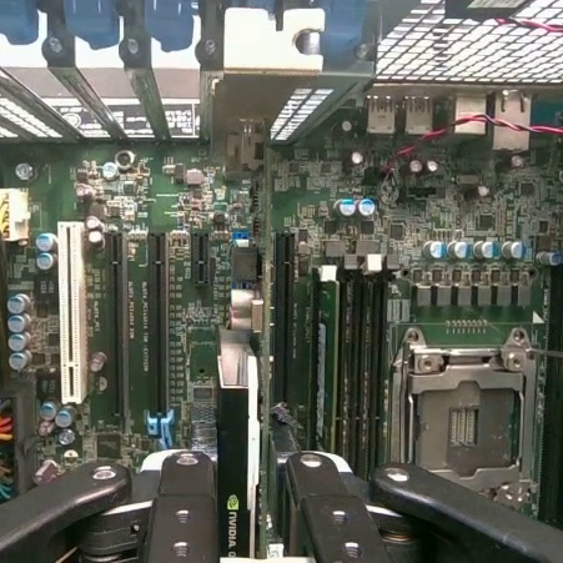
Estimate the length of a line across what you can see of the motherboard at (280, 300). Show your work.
Real span ≈ 27.4 cm
Edge pixels: (9, 283), (549, 318)
Span in pixels = √((549 - 9)² + (318 - 283)²) = 541 px
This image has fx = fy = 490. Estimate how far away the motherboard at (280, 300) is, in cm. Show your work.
Distance = focal length · real span / span in pixels = 490 · 27.4 / 541 = 24.8 cm
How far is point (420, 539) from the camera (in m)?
0.092
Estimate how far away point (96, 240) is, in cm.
22.9
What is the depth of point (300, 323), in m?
0.246
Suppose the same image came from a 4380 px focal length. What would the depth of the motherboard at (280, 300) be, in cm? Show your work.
Distance = focal length · real span / span in pixels = 4380 · 27.4 / 541 = 221.8 cm
